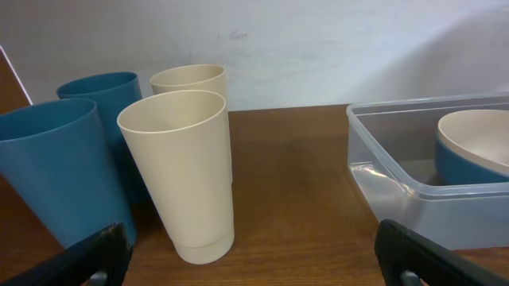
fingers to the blue cup located at (57, 167) forward along the approach axis: 109 millimeters
fingers to the blue bowl located at (460, 171) forward along the approach axis: 175 millimeters
TCP lateral offset to the blue cup located at (57, 167): 162 millimeters to the left
left/right shift for the blue bowl located at (460, 171): 232 millimeters to the right
